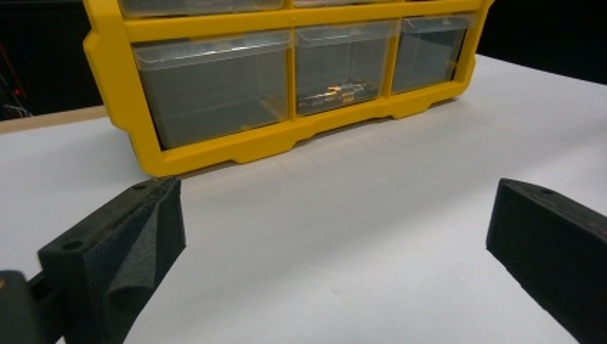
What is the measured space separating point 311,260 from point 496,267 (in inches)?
4.46

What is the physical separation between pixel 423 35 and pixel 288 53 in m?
0.166

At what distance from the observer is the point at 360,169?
27.8 centimetres

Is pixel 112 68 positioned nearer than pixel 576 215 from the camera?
No

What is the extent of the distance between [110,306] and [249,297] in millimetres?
119

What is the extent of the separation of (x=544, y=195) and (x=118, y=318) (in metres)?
0.104

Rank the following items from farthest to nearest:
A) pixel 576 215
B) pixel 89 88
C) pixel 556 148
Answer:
pixel 89 88 → pixel 556 148 → pixel 576 215

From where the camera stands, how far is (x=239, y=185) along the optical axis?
25.7 centimetres

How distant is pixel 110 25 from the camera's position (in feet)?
0.607

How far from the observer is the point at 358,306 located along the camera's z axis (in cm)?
16.8

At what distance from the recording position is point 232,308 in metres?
0.166

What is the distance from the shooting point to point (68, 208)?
0.231m

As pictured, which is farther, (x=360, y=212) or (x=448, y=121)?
(x=448, y=121)

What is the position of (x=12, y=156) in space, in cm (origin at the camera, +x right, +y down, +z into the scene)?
(-27.5, -1.5, 29.1)

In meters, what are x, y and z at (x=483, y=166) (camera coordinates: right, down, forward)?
(0.165, -0.005, 0.284)

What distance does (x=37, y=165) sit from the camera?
0.280m

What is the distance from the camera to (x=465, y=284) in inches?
7.04
